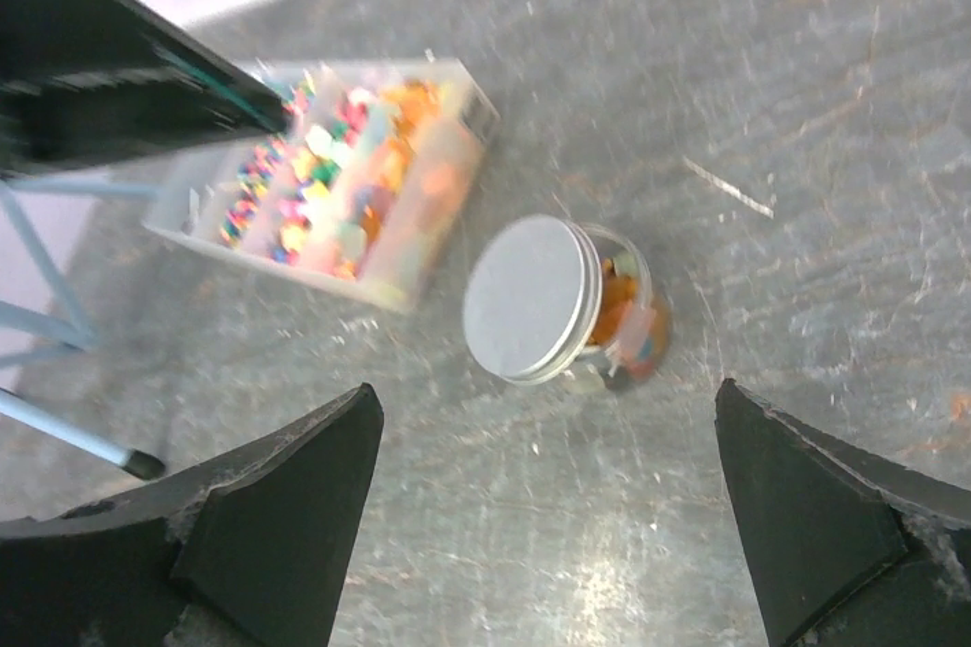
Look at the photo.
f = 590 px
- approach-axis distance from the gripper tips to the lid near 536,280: 11.9cm
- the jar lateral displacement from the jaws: 0.7cm to the right
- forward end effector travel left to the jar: 9.8cm
